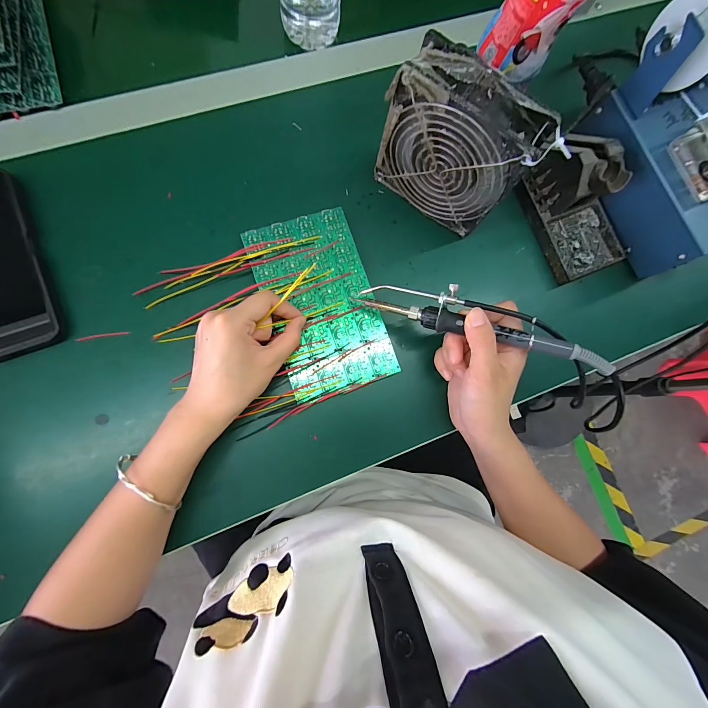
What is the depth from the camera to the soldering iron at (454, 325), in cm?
26.8
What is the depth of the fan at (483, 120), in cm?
28.8
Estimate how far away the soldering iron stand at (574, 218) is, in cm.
32.7
